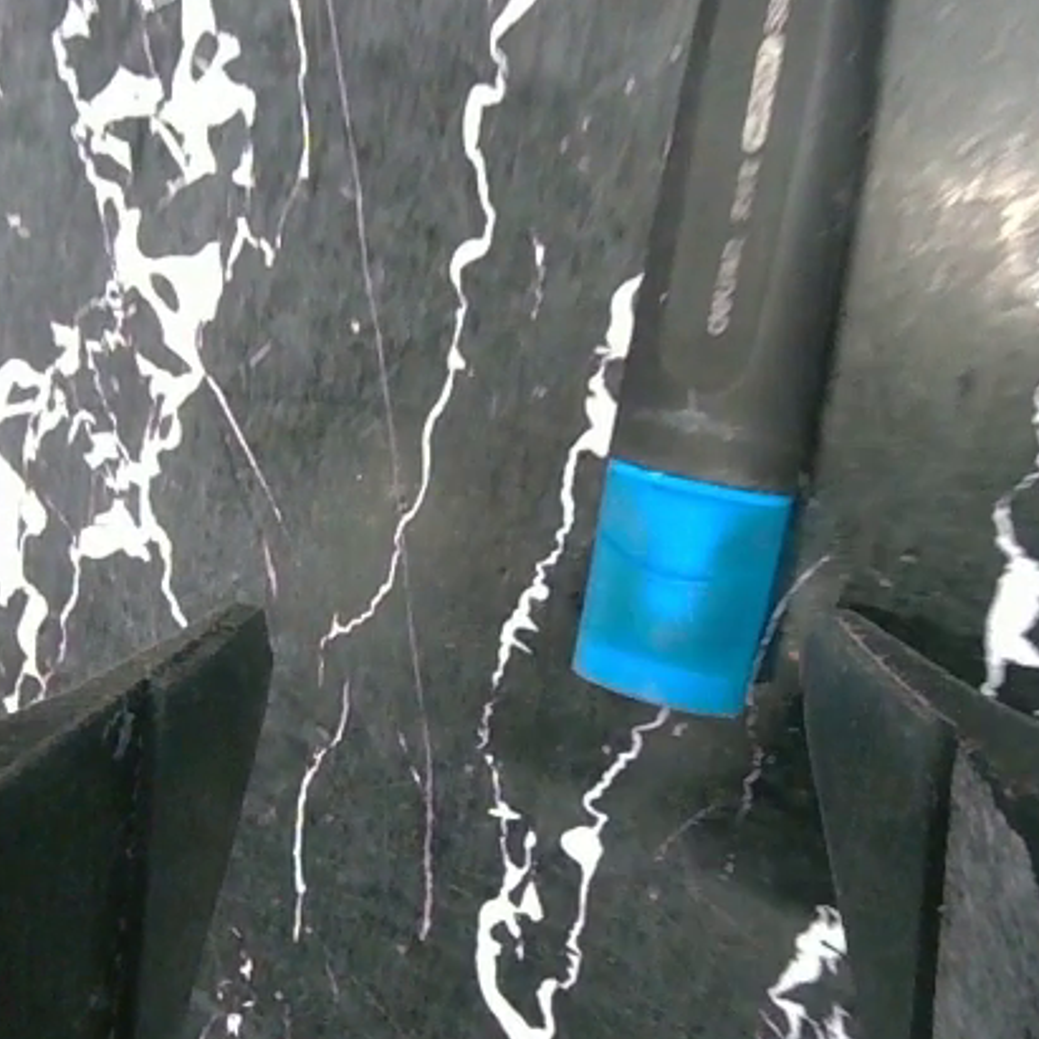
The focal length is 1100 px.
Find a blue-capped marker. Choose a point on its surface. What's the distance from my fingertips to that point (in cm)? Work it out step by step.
Where the fingertips would meet: pixel (530, 631), depth ≈ 14.9 cm
Blue-capped marker: pixel (769, 142), depth ≈ 14.3 cm
Forward = object depth - fingertip depth = 14.3 - 14.9 = -0.6 cm
Right of the fingertips ≈ 3.1 cm
Down from the fingertips ≈ -6.4 cm
Distance = √(forward² + right² + down²) = √((-0.6)² + 3.1² + (-6.4)²) = 7.1 cm
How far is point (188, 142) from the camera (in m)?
0.199
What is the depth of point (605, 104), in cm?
16.5
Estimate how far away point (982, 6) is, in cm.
14.2
